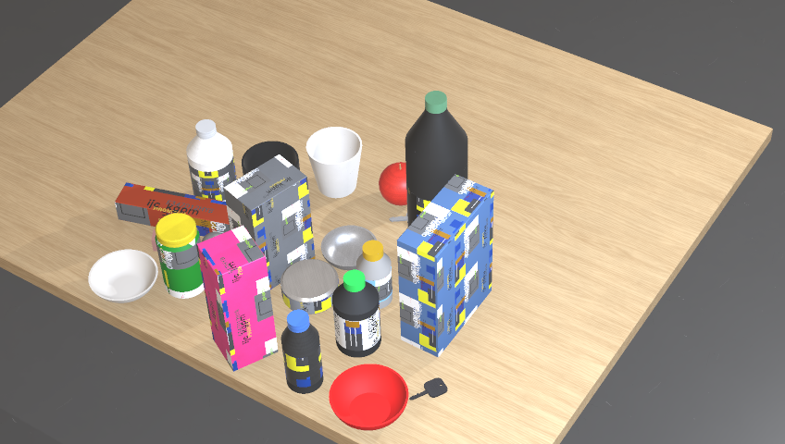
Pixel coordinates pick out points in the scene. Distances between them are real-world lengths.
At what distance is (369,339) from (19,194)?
0.656 m

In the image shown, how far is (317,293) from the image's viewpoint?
220.2cm

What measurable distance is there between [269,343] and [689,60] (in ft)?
6.281

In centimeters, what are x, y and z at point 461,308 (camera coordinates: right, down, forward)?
(9.8, 12.3, 216.2)

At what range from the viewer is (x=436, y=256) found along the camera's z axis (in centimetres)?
200.9

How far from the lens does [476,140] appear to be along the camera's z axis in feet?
8.108

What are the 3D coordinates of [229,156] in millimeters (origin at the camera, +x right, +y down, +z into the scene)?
(-247, -99, 2311)

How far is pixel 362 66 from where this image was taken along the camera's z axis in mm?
2611

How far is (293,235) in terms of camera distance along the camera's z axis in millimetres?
2223

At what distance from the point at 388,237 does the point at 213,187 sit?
0.278 metres

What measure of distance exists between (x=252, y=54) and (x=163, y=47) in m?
0.159

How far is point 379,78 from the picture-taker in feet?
8.488

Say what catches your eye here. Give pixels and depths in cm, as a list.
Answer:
- bowl [345,246]: 230.9 cm

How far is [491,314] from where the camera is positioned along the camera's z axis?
2.211m

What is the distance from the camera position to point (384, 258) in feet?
7.139

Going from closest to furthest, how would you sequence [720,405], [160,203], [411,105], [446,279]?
[446,279], [160,203], [411,105], [720,405]

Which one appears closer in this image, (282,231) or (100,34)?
(282,231)

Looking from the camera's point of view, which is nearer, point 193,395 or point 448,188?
point 448,188
